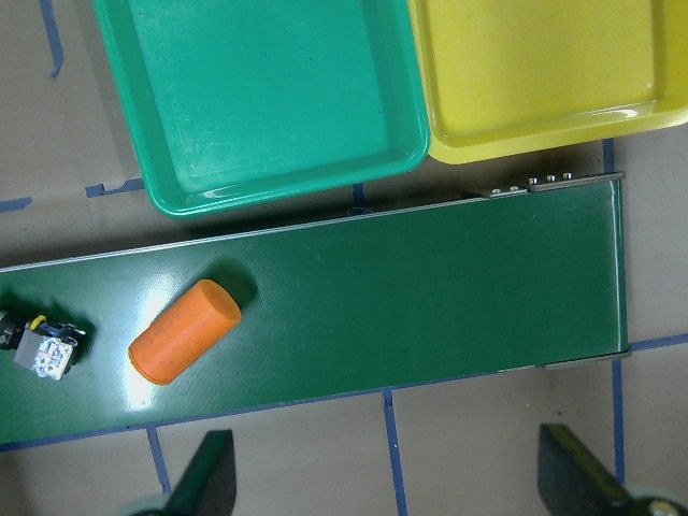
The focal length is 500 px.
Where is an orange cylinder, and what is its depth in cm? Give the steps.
Location: (206, 312)
Edge pixels: (138, 372), (228, 293)
Size in the image = √((228 - 138)² + (372 - 293)²) = 120 px
Actual size ≈ 9.1 cm
Distance = focal length × actual size / size in the image = 500 × 9.1 / 120 = 37.9 cm
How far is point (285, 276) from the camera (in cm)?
41.1
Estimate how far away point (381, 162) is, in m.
0.436
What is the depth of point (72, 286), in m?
0.409
